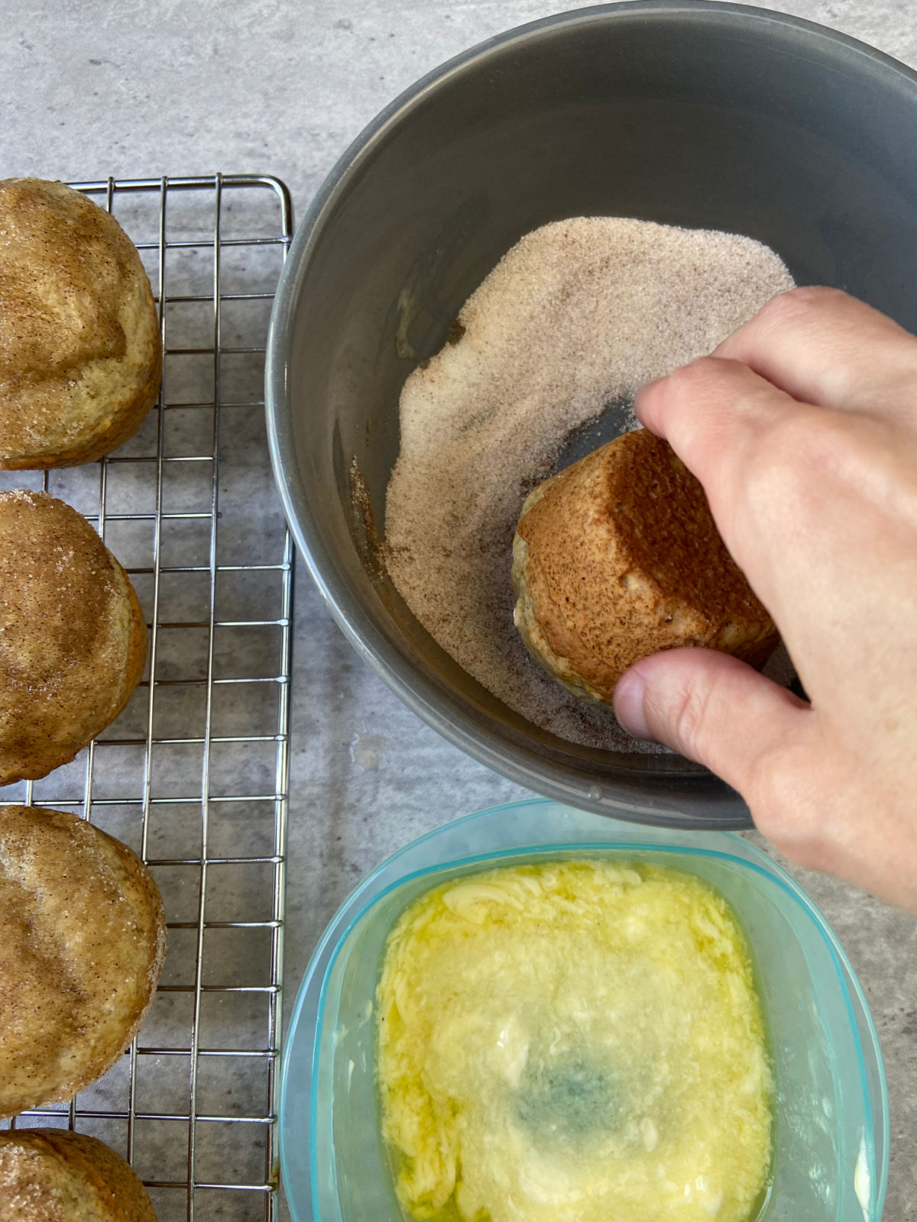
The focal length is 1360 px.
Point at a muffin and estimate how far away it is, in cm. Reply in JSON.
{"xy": [627, 568], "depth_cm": 28.8}
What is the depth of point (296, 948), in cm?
36.0
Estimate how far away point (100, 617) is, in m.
0.321
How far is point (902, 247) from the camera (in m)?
0.324
